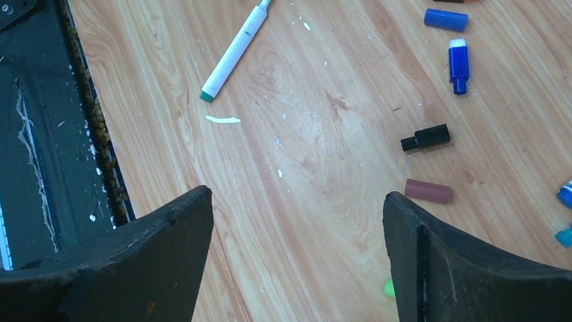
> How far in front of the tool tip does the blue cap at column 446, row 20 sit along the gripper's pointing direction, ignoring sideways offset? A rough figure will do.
About 169 mm
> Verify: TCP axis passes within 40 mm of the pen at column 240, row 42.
Nope
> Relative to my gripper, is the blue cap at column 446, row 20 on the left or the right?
Right
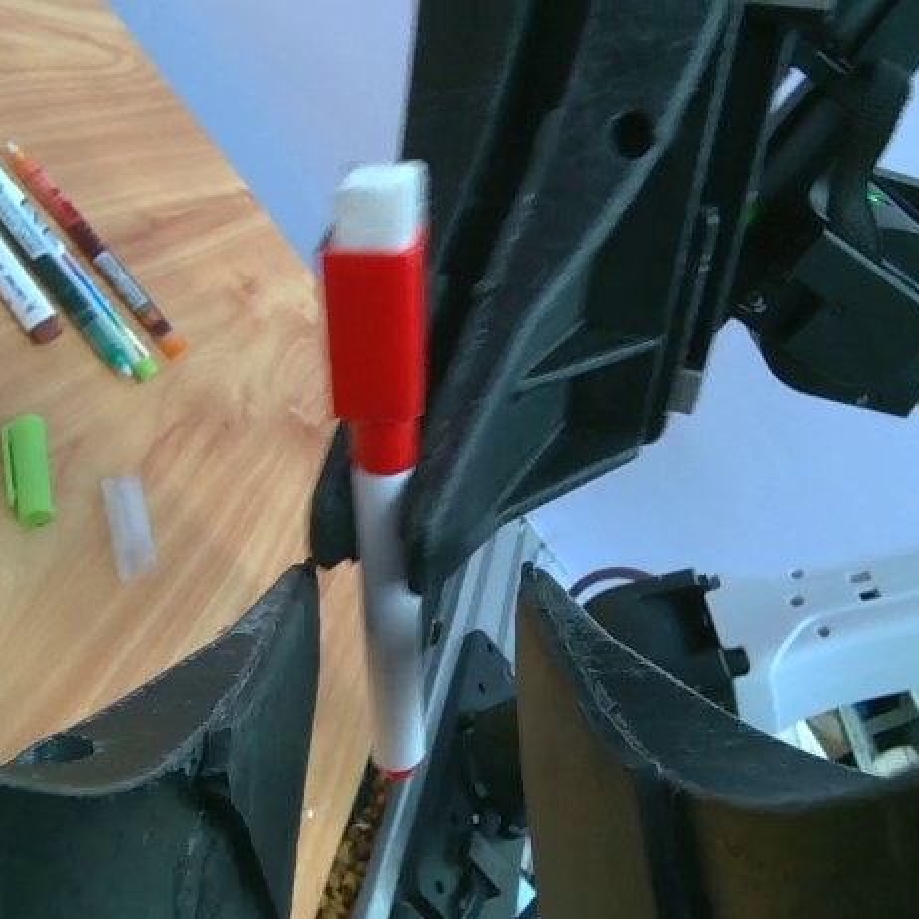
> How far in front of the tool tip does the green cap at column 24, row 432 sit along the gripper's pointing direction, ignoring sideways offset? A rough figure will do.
About 127 mm
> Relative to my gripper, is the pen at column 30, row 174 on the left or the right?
Left
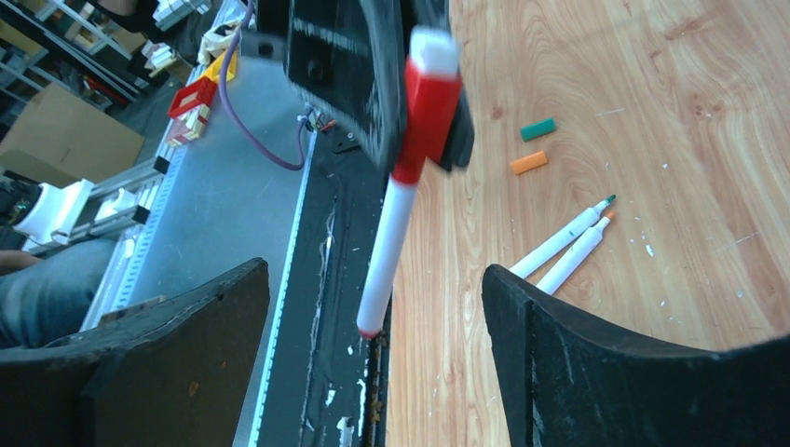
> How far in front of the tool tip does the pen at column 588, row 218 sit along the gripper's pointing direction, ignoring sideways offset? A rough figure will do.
About 116 mm
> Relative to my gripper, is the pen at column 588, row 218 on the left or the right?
Right
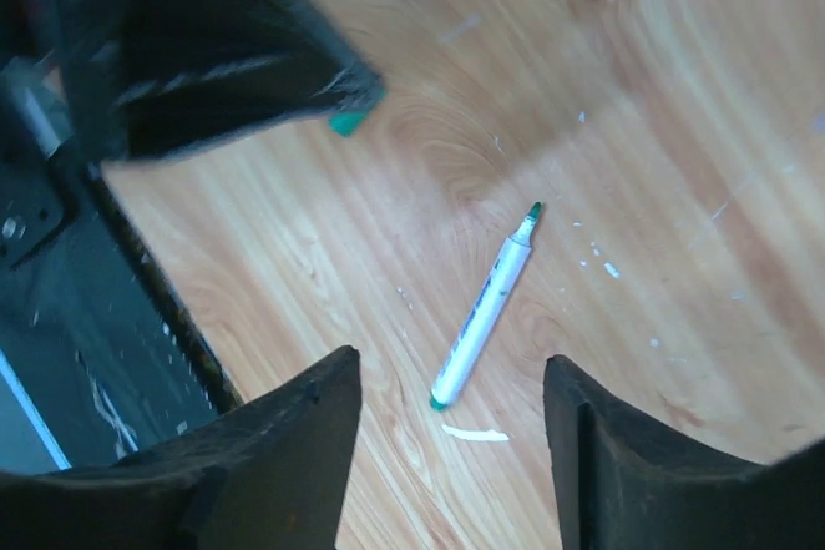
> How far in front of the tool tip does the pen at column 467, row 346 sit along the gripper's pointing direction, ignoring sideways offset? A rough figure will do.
About 67 mm
